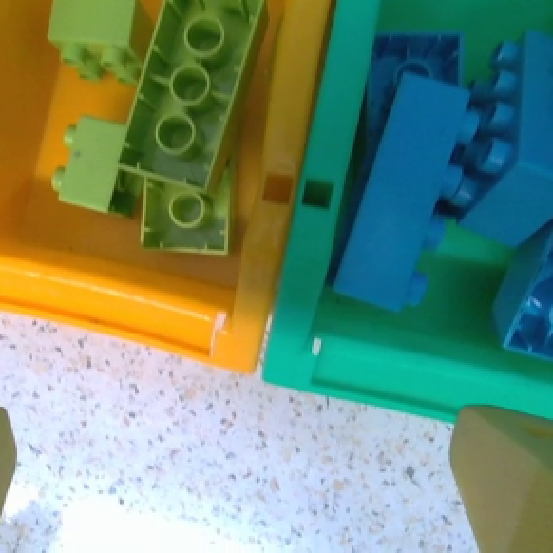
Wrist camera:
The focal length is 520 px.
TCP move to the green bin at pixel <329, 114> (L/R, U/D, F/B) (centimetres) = right by 2.3, up by 4.4, forward by 5.7
